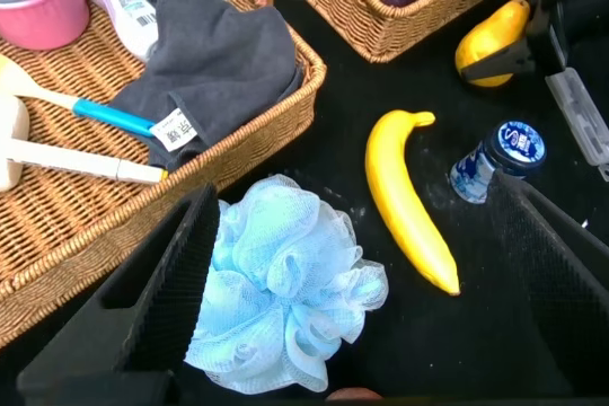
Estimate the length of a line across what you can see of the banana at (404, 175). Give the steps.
Real size: about 15.6 cm
Edges: (395, 110), (418, 271)
Apparent size = sqrt((418 - 395)^2 + (271 - 110)^2) = 163 px
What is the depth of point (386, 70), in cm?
41.0
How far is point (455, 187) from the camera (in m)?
0.364
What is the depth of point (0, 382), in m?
0.250
